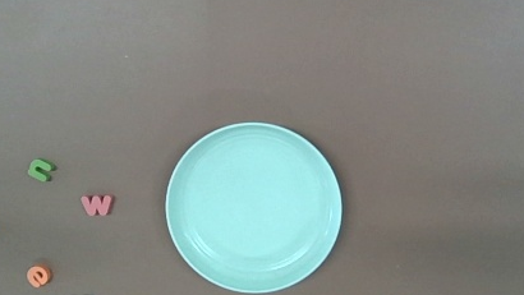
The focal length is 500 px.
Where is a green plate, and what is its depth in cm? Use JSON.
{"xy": [253, 207], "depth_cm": 57.4}
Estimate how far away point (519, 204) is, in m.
0.56
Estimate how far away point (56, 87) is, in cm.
57.1
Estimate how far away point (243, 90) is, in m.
0.56
